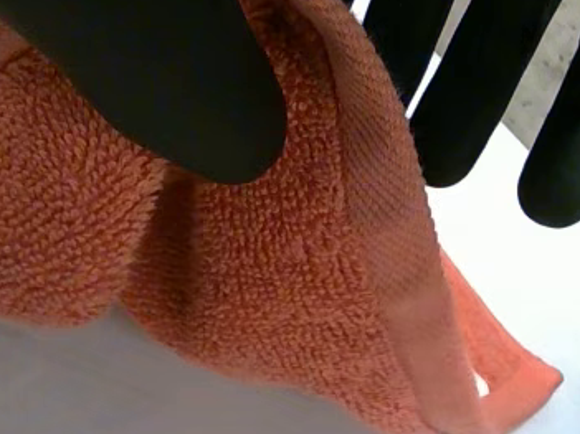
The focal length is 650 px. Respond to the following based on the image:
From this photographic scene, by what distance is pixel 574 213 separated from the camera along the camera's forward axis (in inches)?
4.68

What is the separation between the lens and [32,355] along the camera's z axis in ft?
0.51

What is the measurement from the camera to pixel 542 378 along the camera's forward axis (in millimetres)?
231

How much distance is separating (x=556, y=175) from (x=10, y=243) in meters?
0.10

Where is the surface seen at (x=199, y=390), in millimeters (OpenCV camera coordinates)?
(-23, 44, 170)

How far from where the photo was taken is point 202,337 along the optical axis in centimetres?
15.2

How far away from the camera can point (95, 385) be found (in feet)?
0.52

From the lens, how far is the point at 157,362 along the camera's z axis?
0.17 m

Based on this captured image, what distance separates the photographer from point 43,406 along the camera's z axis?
149 millimetres

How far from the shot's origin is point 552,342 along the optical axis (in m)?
0.30

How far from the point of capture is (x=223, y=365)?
0.16 m

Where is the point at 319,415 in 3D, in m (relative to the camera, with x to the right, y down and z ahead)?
(0.009, 0.056, 0.184)

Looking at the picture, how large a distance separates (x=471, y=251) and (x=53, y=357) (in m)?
0.22

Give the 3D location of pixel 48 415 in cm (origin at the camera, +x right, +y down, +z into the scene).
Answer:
(-5.2, 4.3, 14.9)
